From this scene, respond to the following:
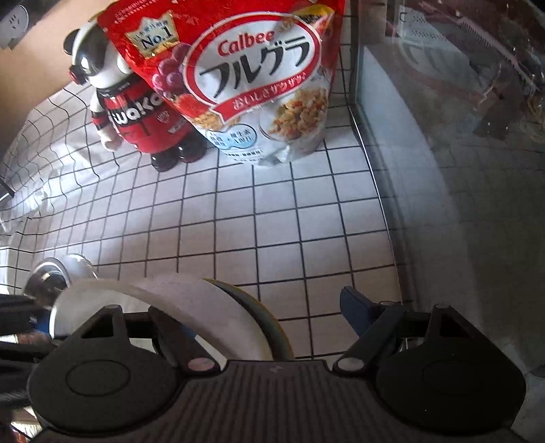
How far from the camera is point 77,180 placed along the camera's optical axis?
348 millimetres

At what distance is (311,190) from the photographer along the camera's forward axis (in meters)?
0.29

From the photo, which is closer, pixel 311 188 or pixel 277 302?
pixel 277 302

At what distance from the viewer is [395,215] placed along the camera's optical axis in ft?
0.75

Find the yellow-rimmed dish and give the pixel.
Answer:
[273, 327]

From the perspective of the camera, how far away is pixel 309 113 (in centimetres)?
25.5

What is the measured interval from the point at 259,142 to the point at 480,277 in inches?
9.44

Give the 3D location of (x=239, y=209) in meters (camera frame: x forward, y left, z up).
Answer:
(0.294, 0.044, 0.023)

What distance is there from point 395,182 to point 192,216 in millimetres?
231

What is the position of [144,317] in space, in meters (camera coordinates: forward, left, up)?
(0.083, 0.051, -0.033)

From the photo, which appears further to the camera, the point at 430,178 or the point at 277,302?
the point at 277,302

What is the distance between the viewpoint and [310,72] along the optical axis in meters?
0.22

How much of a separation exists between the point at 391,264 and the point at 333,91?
9.19 inches

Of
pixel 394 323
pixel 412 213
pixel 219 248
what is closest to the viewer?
pixel 394 323

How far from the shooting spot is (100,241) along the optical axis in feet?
1.03

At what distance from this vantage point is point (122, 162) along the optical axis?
357 millimetres

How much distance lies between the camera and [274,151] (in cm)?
28.0

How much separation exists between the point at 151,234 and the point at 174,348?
274 millimetres
